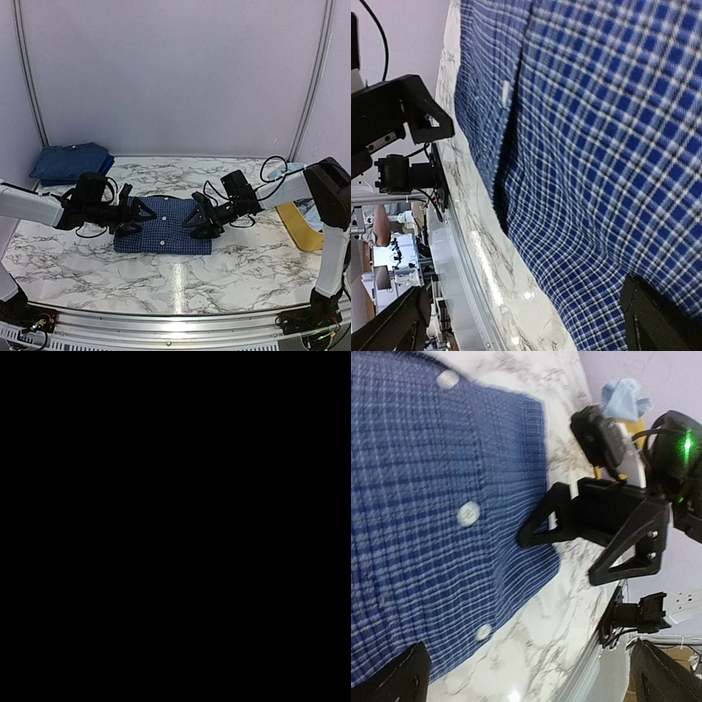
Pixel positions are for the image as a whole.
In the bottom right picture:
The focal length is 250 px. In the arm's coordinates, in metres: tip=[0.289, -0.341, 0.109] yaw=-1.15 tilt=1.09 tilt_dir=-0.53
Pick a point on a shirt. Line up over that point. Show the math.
Shirt: at (385, 513)
Where the gripper would land: (437, 632)
Gap right in the image ≈ -0.034 m
Gap up in the image ≈ 0.063 m
Image right, in the arm's axes = (cos(yaw), sin(yaw)) = (cos(-1.15), sin(-1.15)) = (0.408, -0.913)
Image up, in the arm's axes = (-sin(yaw), cos(yaw)) = (0.913, 0.408)
Move = gap right × image right + gap up × image up = -0.034 × (0.408, -0.913) + 0.063 × (0.913, 0.408) = (0.044, 0.057) m
New position = tip + move = (0.289, -0.341) + (0.044, 0.057) = (0.333, -0.284) m
Distance to move = √(0.044² + 0.057²) = 0.072 m
Lined up before moving (within 0.02 m)? 0.072 ≥ 0.02, so no
